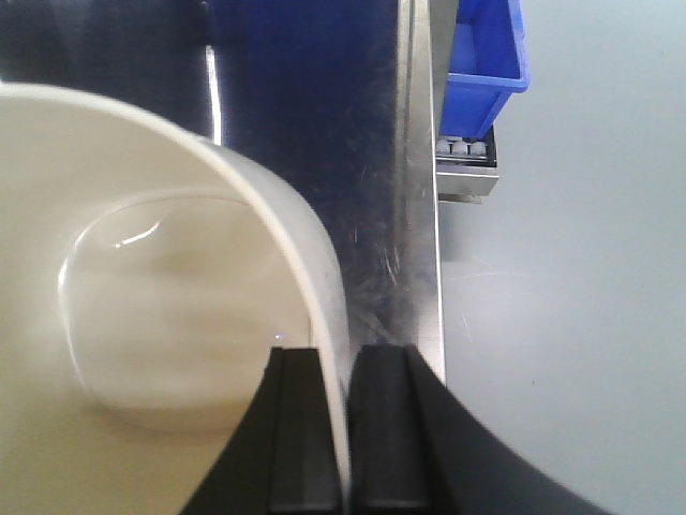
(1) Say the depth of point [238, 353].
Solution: 17.8 cm from the camera.
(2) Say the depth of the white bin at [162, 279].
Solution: 18.3 cm from the camera.
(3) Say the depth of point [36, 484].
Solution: 15.2 cm from the camera.
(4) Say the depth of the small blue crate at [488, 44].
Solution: 116.8 cm from the camera.
